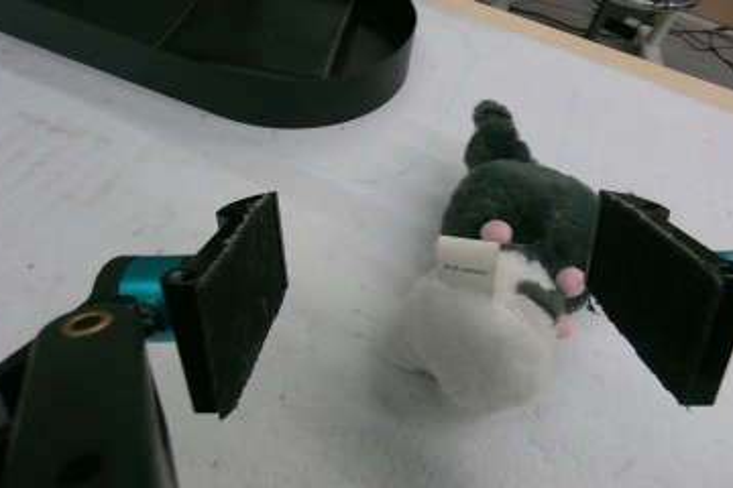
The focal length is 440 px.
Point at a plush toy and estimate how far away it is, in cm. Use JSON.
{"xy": [471, 338], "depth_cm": 12.8}
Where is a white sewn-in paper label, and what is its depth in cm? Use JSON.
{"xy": [465, 255], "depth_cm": 12.7}
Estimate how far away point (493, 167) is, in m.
0.168
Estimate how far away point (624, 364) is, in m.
0.183
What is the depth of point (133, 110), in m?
0.227
